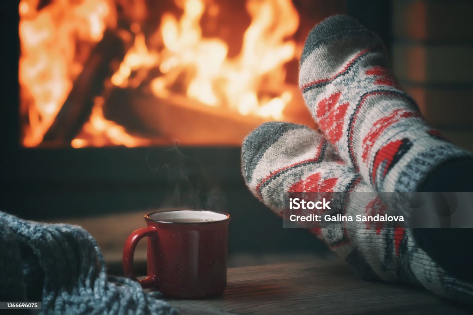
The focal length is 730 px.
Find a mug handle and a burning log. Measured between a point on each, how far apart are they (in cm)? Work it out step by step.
Mug handle: at (131, 252), depth: about 79.5 cm
Burning log: at (85, 89), depth: about 146.0 cm
Difference across the image: about 30.5 cm
Depth difference = 146.0 - 79.5 = 66.5 cm
Straight-line distance = sqrt(difference across the image^2 + depth difference^2) = sqrt(30.5^2 + 66.5^2) = 73.2 cm
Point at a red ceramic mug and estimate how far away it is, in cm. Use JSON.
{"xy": [182, 252], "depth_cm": 79.0}
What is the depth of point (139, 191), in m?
1.426
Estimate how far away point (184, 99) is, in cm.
149.5
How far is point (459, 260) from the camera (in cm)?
77.4
